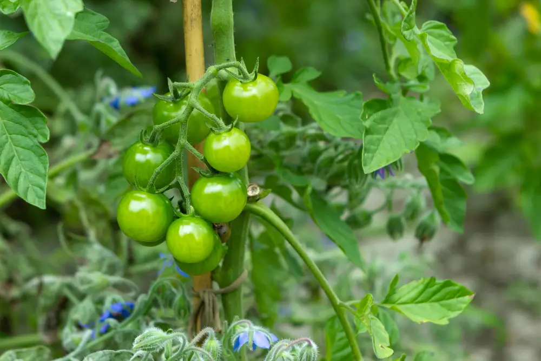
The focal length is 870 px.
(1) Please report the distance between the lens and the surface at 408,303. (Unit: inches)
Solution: about 18.8 inches
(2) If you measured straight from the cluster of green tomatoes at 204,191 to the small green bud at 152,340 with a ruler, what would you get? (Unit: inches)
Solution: about 3.2 inches
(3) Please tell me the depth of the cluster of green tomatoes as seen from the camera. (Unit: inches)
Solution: about 16.8 inches
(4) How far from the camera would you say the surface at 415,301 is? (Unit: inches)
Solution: about 18.8 inches
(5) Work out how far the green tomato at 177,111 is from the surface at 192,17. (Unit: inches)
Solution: about 2.5 inches
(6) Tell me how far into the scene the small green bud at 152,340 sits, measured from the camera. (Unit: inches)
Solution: about 17.2 inches
